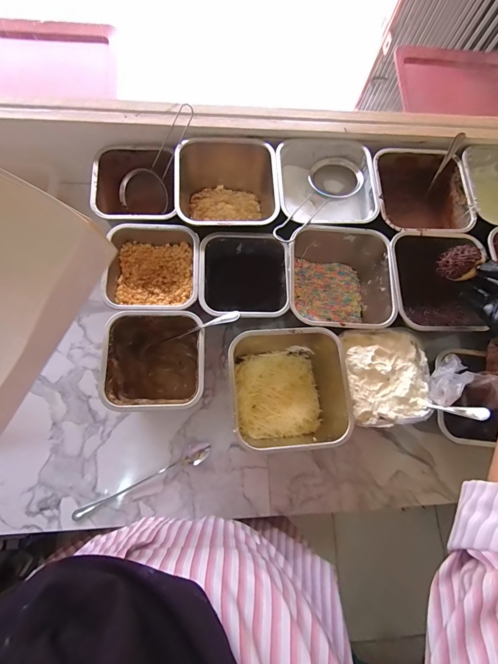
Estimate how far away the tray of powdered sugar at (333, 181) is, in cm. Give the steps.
Edges: (278, 181), (374, 181)
Real size ≈ 14.3 cm
Apparent size = 374 − 278 = 96 px
Focal length ≈ 330 px
Distance = focal length × real size ÷ apparent size = 330 × 14.3 ÷ 96 = 49.2 cm
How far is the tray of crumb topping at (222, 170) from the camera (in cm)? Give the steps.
Edges: (174, 182), (277, 182)
Real size ≈ 15.4 cm
Apparent size = 277 − 174 = 103 px
Distance = focal length × real size ÷ apparent size = 330 × 15.4 ÷ 103 = 49.3 cm
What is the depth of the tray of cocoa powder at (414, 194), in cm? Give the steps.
Edges: (377, 191), (467, 191)
Real size ≈ 13.8 cm
Apparent size = 467 − 377 = 90 px
Distance = focal length × real size ÷ apparent size = 330 × 13.8 ÷ 90 = 50.6 cm
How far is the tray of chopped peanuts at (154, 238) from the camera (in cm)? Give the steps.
Edges: (102, 276), (198, 275)
Real size ≈ 13.2 cm
Apparent size = √((198 − 102)² + (276 − 275)²) = 96 px
Distance = focal length × real size ÷ apparent size = 330 × 13.2 ÷ 96 = 45.4 cm
